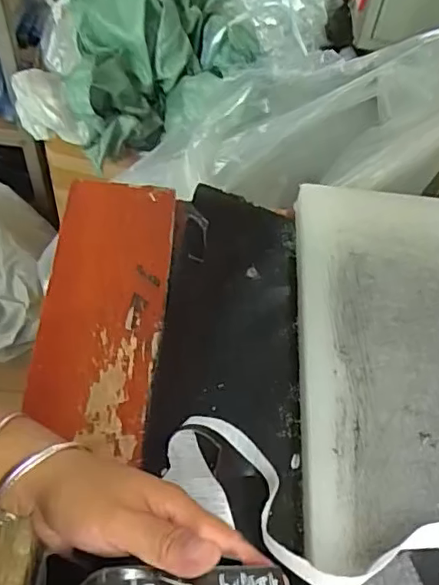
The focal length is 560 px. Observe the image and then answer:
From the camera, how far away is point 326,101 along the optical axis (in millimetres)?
698

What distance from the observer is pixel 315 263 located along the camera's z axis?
22.18 inches

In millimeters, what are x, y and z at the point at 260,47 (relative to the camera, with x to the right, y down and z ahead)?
(81, -458, 1117)

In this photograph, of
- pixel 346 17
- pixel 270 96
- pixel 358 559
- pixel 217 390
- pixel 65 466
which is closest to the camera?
pixel 65 466

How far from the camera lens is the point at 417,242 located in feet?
1.91

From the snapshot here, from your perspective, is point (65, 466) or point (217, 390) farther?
point (217, 390)

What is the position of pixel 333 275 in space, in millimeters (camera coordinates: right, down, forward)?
(115, -16, 561)

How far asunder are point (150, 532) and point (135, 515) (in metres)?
0.01

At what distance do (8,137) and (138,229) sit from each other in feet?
3.06

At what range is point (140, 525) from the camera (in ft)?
0.94

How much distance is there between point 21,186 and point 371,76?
106.7 cm

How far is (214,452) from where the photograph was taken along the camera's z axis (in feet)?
1.52

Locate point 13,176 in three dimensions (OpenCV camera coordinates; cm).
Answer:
(-50.8, -28.0, 148.5)

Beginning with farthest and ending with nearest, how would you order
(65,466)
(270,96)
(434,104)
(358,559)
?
(270,96) → (434,104) → (358,559) → (65,466)

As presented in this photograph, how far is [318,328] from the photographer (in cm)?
52.1

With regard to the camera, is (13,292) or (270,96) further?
(13,292)

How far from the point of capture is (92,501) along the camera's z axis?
29.3 centimetres

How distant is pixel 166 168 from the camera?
83.2 cm

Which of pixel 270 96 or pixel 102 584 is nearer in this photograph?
pixel 102 584

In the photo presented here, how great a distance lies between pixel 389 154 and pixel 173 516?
0.48 meters

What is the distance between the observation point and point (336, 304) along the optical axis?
21.35 inches

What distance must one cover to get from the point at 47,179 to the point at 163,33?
475mm

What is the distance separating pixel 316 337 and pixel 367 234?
14.1 cm
